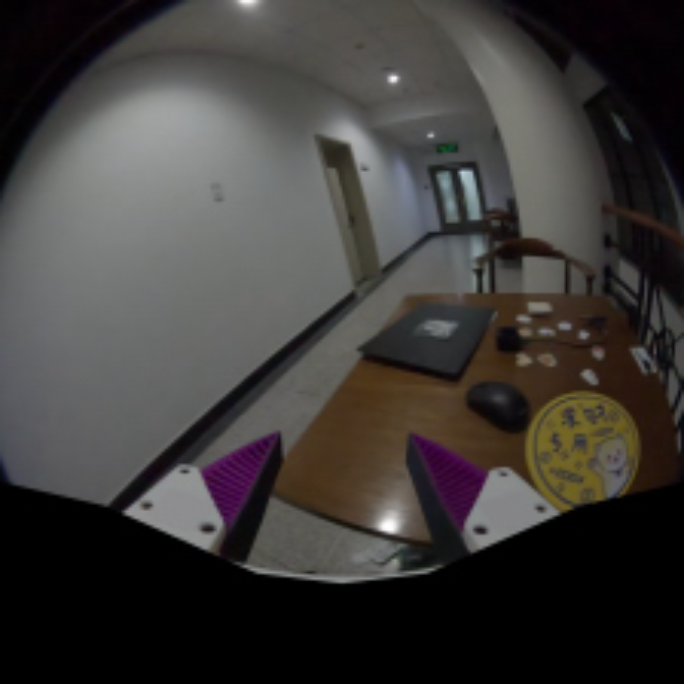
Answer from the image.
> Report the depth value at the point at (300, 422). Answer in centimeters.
161.1
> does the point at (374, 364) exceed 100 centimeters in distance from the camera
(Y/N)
N
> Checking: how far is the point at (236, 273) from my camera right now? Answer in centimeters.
201.8
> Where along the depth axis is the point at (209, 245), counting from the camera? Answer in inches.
69.7
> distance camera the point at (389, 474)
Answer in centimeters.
37.3
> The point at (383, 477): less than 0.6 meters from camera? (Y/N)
Y
